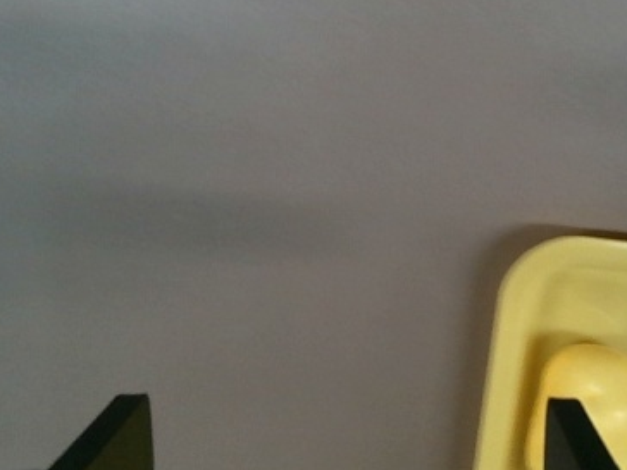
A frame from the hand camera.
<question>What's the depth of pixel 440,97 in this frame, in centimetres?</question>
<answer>Close to 32.2 centimetres.</answer>
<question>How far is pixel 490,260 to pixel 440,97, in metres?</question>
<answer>Looks like 0.089 metres.</answer>
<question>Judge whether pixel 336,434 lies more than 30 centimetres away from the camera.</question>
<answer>yes</answer>
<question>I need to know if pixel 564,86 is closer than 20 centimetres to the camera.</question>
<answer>no</answer>
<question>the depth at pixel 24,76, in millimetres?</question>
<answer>369 millimetres, roughly.</answer>
